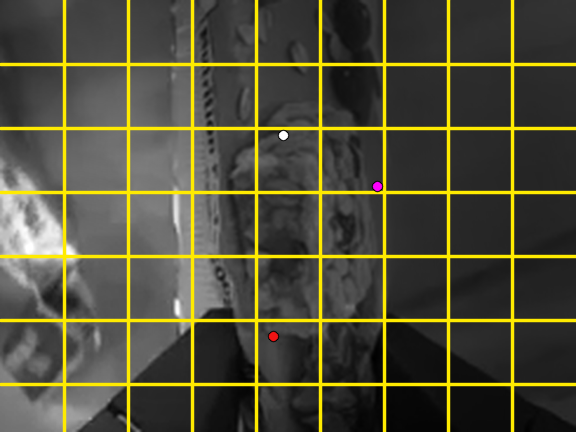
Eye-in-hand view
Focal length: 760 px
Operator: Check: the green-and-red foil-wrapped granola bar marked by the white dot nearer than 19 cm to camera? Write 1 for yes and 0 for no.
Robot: 1
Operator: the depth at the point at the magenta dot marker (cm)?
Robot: It's 10.1 cm away.
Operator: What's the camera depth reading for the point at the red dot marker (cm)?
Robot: Approximately 9.1 cm.
